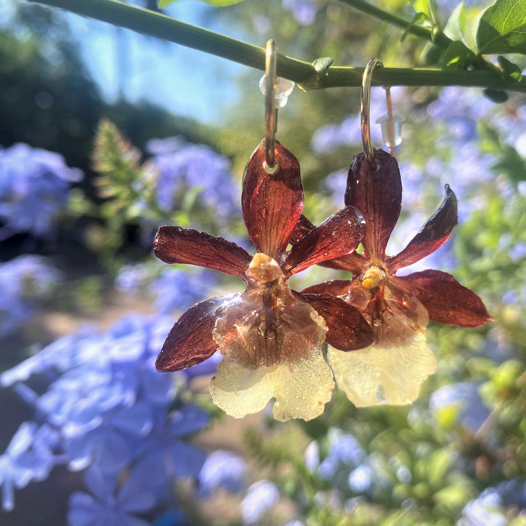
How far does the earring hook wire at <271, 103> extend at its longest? Approximately 0.021m.
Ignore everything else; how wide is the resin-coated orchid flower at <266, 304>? Approximately 0.037m.
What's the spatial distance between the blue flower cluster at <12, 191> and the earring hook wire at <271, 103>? Approximately 0.289m.
